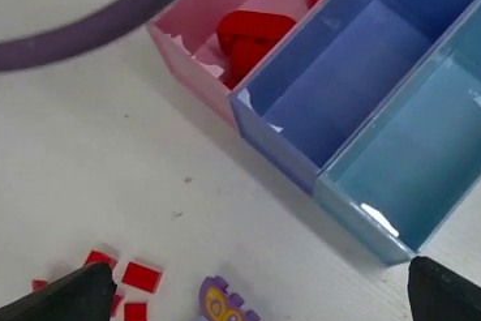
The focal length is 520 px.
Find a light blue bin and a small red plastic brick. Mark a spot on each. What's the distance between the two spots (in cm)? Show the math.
Light blue bin: at (403, 174), depth ≈ 37.7 cm
Small red plastic brick: at (142, 278), depth ≈ 36.4 cm
Offset in the image plane ≈ 20.2 cm
Depth offset = 37.7 - 36.4 = 1.3 cm
Straight-line distance = sqrt(offset in the image plane^2 + depth offset^2) = sqrt(20.2^2 + 1.3^2) = 20.2 cm
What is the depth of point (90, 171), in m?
0.385
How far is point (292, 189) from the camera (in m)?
0.380
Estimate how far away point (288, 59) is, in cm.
34.9
